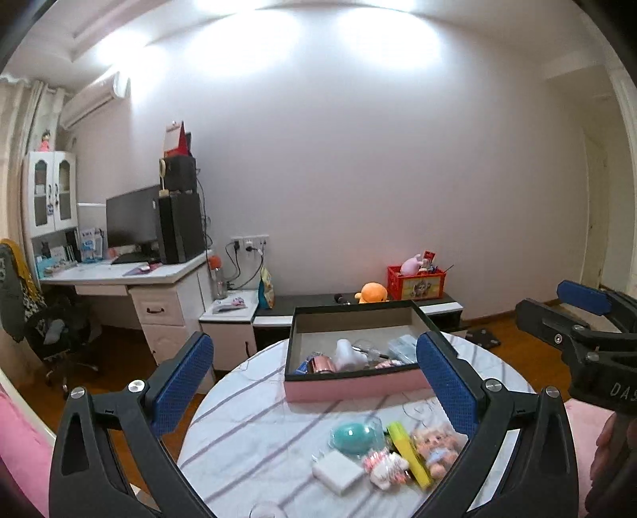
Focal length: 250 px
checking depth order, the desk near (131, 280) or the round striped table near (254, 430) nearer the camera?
The round striped table is closest.
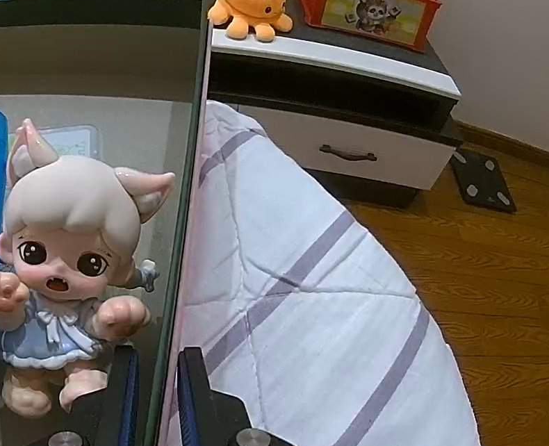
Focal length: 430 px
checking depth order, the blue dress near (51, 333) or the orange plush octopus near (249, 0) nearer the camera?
The blue dress is closest.
